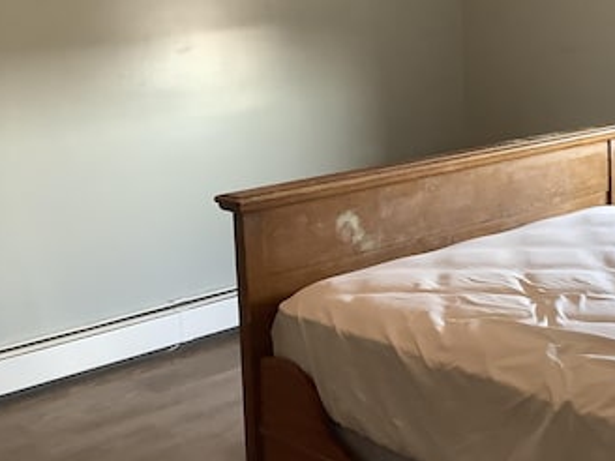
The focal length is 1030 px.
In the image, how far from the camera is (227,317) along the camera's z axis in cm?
407

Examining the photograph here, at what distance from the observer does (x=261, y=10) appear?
3.96 metres

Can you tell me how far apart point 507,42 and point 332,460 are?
2729mm

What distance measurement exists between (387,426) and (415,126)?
2.69m

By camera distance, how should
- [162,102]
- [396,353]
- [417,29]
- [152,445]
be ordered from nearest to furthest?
[396,353] < [152,445] < [162,102] < [417,29]

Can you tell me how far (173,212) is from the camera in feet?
12.8

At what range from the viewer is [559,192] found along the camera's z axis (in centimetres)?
292

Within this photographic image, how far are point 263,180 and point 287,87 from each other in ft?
1.26

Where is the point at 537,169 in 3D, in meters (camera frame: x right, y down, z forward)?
(0.64, -0.17, 2.84)

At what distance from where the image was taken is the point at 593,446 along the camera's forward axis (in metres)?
1.64

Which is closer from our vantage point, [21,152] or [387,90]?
[21,152]

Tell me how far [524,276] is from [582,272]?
0.13 metres

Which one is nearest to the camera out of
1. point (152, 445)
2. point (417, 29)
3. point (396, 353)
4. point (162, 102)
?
point (396, 353)

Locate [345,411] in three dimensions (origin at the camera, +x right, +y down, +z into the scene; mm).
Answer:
(79, 362, 2113)

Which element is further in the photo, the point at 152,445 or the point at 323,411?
the point at 152,445

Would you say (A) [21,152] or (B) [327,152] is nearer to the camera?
(A) [21,152]

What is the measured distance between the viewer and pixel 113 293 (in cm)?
380

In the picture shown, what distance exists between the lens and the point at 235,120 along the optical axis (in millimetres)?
3977

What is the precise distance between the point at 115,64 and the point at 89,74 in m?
0.10

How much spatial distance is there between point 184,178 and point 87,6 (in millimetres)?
729

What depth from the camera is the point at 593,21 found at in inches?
159

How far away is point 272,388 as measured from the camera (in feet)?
7.51

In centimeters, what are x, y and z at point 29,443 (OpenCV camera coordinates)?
(-82, 62, 321)
